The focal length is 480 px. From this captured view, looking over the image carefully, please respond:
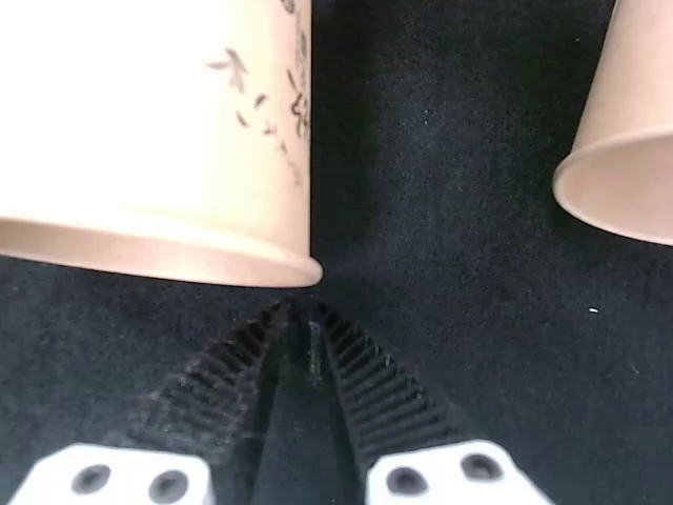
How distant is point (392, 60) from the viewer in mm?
152

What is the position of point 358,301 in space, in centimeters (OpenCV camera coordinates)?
(0.9, 1.8, 15.1)

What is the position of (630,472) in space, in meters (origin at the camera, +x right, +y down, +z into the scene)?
(0.096, 0.073, 0.153)

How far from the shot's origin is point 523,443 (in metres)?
0.149

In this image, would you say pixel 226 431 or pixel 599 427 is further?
pixel 599 427

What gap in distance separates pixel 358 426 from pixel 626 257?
11.5 centimetres

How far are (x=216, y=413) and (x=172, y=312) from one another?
0.208ft

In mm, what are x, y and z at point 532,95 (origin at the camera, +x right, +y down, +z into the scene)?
(65, -48, 155)

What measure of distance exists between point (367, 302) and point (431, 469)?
0.076 meters

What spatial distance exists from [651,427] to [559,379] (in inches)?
1.36

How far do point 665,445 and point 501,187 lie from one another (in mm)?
99

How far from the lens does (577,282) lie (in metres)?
0.153

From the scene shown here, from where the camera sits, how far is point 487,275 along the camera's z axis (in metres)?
0.152

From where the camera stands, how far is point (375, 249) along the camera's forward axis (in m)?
0.151

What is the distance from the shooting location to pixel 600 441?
0.152 meters

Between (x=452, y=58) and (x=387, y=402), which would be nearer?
(x=387, y=402)

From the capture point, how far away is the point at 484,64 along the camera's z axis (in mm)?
154

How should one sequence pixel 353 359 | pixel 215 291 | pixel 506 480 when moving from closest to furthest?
pixel 506 480 → pixel 353 359 → pixel 215 291

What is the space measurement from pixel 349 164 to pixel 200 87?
7.8 cm

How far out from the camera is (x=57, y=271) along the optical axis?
153 mm

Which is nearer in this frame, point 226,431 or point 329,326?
point 226,431

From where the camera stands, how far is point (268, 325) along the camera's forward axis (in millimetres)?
120

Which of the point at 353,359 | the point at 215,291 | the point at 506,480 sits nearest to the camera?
the point at 506,480
